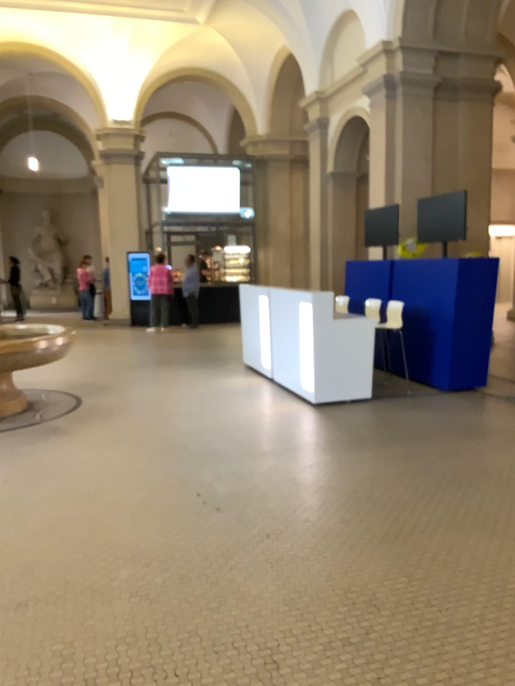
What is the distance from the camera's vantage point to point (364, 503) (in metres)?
3.44

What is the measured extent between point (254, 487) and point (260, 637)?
1510 mm

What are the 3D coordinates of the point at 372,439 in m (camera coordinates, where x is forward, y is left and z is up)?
(4.66, -0.92, -0.79)

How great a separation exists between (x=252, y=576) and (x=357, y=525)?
75cm

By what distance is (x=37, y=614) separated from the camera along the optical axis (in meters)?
2.44

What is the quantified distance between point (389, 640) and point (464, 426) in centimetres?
297

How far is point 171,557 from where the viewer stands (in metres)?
2.88

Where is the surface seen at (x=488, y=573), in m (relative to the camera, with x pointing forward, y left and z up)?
(2.66, -1.05, -1.07)

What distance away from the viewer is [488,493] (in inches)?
140

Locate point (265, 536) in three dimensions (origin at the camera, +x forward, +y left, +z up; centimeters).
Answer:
(307, -4, -104)

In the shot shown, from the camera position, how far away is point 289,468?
13.3 ft

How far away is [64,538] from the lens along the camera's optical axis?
10.2 ft

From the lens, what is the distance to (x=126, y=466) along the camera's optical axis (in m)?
4.18

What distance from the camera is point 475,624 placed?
7.55 feet

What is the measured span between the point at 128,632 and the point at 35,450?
2635 millimetres

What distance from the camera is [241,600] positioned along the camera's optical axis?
249 centimetres
